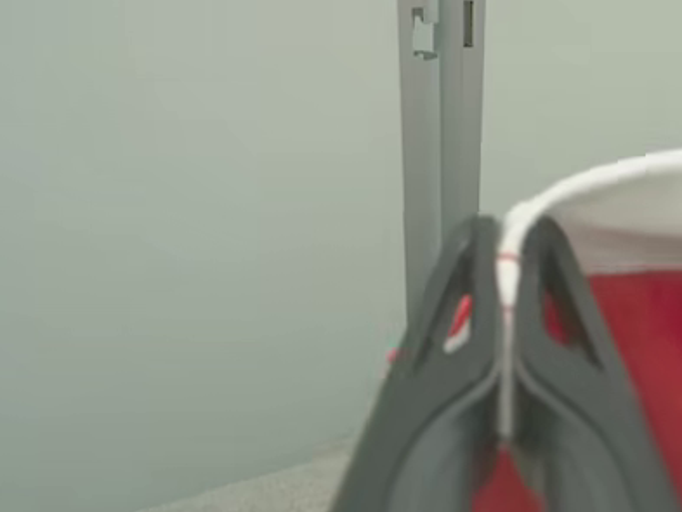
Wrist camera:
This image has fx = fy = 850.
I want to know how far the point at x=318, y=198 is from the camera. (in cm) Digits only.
61.6
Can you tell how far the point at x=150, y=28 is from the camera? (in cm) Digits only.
53.5
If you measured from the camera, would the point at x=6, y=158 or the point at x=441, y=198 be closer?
point at x=6, y=158
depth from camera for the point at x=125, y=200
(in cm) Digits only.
58.1
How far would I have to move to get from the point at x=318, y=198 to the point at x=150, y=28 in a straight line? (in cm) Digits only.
16.3
